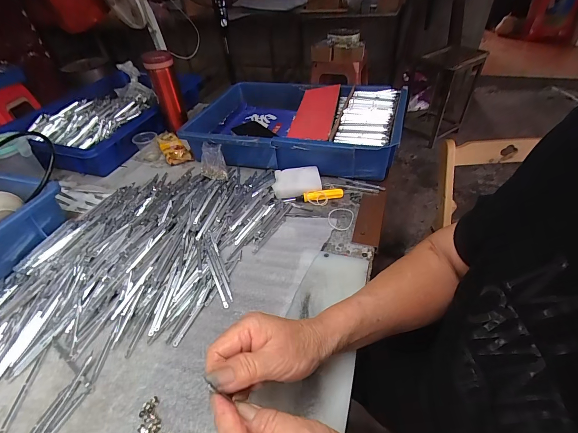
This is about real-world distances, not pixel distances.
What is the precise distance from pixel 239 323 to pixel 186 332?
5.95 inches

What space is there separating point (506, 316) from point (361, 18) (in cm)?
155.1

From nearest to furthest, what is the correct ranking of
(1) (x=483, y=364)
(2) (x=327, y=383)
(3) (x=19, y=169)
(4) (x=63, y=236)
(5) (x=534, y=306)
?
(5) (x=534, y=306)
(1) (x=483, y=364)
(2) (x=327, y=383)
(4) (x=63, y=236)
(3) (x=19, y=169)

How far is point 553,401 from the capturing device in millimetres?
192

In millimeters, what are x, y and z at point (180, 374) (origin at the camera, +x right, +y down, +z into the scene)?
(-119, 173, 330)

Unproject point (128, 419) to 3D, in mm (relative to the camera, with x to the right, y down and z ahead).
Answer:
(-160, 203, 301)

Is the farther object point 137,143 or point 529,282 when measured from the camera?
point 137,143

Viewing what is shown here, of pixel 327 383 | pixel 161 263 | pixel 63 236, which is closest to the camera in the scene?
pixel 327 383

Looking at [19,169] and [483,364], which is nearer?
[483,364]

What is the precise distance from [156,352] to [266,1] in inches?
66.93

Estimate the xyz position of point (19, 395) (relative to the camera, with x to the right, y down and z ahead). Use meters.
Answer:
(-0.289, 0.192, 0.324)

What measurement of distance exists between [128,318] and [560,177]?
1.545 ft

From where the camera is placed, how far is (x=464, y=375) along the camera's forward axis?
0.248 m

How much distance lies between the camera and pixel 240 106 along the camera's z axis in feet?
2.524

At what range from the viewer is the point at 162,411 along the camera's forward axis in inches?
11.97

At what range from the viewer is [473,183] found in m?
1.360

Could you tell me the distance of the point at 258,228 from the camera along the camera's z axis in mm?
467

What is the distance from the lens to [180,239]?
0.446 metres

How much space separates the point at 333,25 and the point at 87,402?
1.631 metres

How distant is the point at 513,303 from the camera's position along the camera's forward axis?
22.1 centimetres

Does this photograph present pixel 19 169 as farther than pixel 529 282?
Yes

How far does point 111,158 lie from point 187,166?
153 millimetres

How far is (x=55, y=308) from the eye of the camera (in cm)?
38.5
